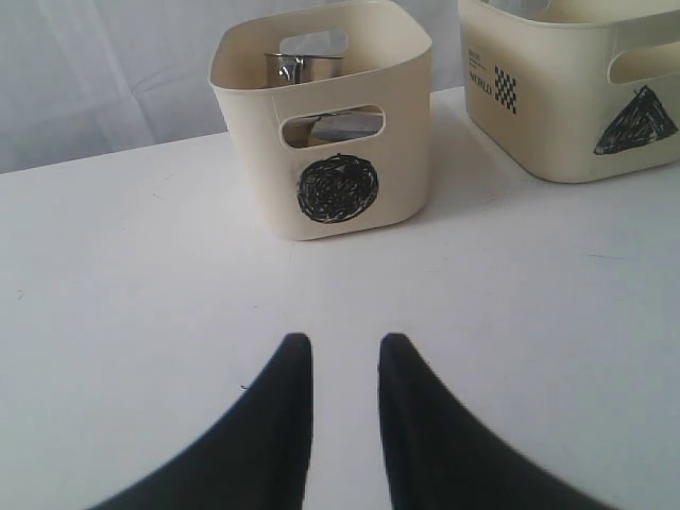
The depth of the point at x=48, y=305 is 18.5 in.
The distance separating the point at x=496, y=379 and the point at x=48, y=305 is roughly 15.2 in.
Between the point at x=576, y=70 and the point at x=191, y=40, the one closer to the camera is the point at x=576, y=70.
